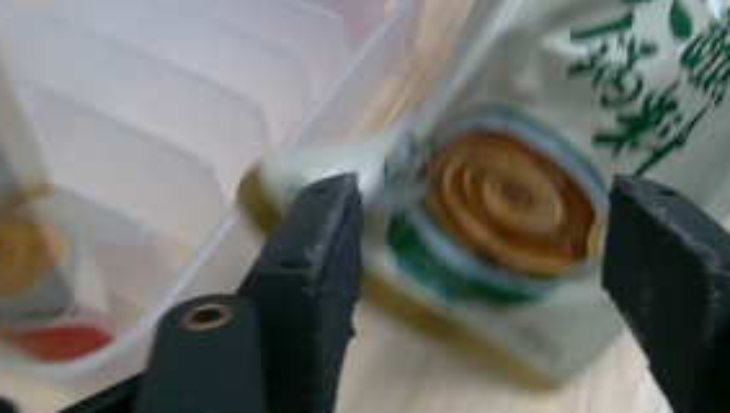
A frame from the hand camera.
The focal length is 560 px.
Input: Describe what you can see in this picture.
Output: A pale packet with green writing and a picture of a brown swirl is between two black gripper jaws, next to a clear plastic container on a light wooden surface.
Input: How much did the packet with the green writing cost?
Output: The photo doesn't show a price, so I can't tell what it cost.
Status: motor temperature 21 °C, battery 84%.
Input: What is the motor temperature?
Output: 21 °C
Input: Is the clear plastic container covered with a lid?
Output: No, the container is open at the top.
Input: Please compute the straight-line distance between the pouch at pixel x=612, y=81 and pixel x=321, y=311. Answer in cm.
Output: They're about 9.4cm apart.
